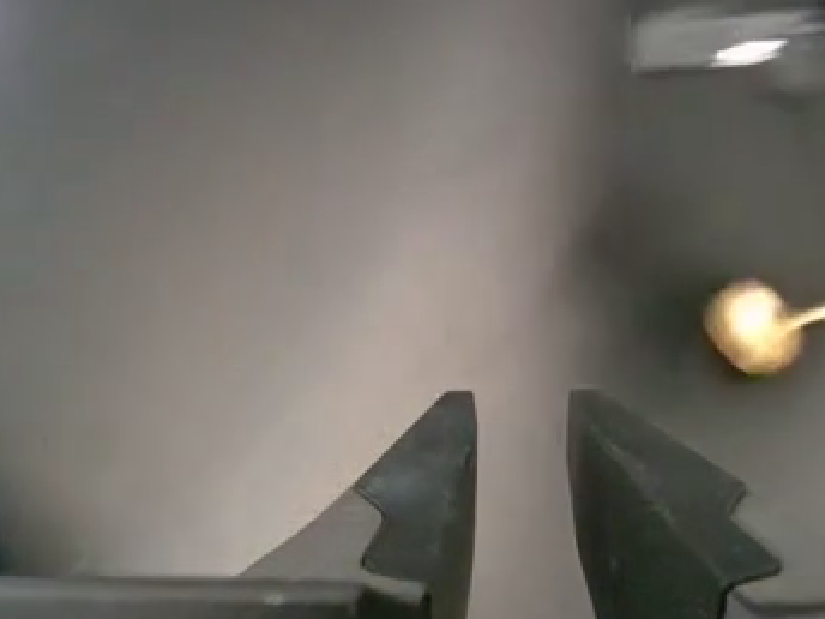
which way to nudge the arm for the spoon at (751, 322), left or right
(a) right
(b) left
(a)

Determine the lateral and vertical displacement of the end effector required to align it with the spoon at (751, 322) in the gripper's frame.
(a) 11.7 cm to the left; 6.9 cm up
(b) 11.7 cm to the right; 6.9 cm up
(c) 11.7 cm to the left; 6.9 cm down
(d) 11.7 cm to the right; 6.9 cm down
(d)

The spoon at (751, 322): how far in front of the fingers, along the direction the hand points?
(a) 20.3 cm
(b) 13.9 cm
(a)

